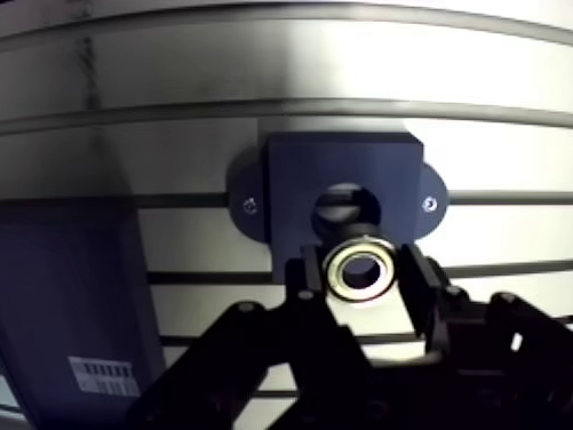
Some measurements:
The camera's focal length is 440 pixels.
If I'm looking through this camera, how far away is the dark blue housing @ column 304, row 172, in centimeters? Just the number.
20.6
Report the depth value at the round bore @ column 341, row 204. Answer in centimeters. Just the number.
23.4
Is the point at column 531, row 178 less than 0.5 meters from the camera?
Yes
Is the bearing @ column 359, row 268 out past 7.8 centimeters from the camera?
Yes
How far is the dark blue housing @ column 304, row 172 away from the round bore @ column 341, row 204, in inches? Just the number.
1.5
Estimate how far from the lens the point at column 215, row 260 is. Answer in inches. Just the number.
9.9
